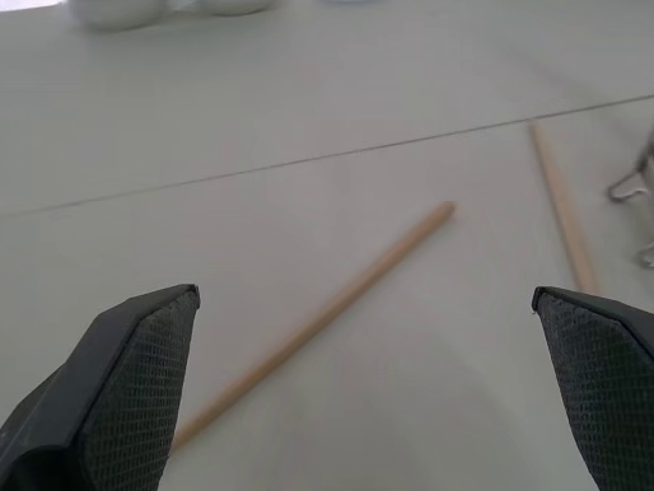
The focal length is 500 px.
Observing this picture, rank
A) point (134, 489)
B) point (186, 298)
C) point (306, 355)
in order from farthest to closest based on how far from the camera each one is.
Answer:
point (306, 355), point (186, 298), point (134, 489)

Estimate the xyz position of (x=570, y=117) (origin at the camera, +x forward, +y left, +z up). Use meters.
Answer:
(0.349, -0.168, 0.088)

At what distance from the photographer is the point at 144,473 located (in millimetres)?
71

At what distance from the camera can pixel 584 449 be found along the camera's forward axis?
8.4cm

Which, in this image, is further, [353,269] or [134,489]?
[353,269]

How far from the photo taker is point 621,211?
278 millimetres

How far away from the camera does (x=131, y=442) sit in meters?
0.07

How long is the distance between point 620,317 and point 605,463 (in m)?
0.02

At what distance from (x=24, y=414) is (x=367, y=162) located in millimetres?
282

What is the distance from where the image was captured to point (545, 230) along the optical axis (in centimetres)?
27.1

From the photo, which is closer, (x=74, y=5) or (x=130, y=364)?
(x=130, y=364)

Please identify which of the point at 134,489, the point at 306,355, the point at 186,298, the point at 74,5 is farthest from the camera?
the point at 74,5

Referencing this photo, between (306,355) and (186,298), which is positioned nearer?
(186,298)

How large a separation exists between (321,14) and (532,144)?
301mm

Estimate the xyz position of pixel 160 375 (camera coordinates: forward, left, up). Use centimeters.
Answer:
(8.0, 2.7, -2.1)

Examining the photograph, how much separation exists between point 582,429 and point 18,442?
0.279 feet

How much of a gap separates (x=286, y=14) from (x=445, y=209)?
35.5 cm

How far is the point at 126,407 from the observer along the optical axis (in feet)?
0.22

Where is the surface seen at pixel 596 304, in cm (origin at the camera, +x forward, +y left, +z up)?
(8.4, -4.5, -1.0)

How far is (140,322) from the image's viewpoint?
75 millimetres

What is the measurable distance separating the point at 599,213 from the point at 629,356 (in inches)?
9.30

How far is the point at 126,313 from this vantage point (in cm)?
7.8

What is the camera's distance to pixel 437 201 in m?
0.29
